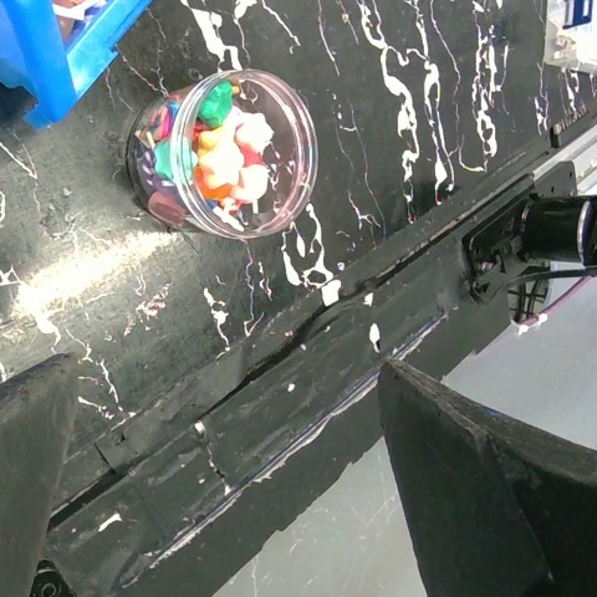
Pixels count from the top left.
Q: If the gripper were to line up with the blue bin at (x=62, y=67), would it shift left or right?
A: Left.
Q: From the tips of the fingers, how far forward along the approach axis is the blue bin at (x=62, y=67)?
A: 10.7cm.
